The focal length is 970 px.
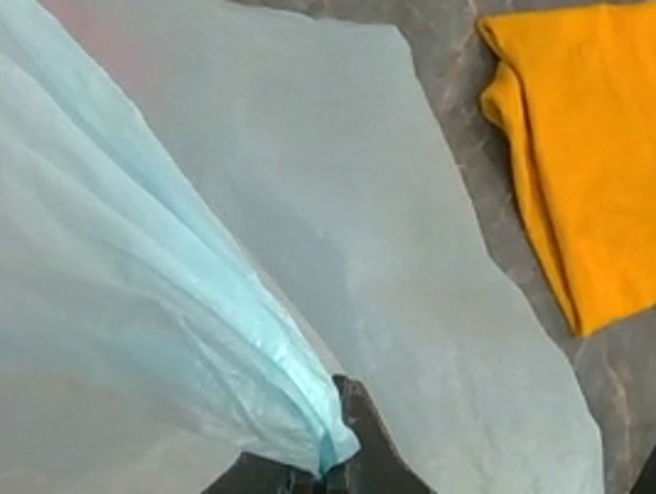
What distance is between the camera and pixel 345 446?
116 millimetres

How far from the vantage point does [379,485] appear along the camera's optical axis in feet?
0.334

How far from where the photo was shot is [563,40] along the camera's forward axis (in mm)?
662

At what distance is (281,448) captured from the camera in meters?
0.114

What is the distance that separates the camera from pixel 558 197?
0.616 meters

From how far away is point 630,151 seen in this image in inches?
26.46

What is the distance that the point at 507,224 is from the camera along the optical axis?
23.76 inches

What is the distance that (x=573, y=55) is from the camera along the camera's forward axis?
2.177ft

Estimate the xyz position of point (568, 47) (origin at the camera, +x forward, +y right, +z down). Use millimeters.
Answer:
(663, 165, -136)

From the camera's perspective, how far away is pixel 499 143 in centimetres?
61.9

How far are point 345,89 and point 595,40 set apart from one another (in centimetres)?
23.5

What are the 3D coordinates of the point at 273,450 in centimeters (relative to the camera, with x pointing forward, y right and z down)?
(11.4, -0.6, 2.4)

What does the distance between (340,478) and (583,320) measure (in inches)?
20.76

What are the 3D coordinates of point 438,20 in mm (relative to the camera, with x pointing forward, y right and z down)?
(618, 70, -143)
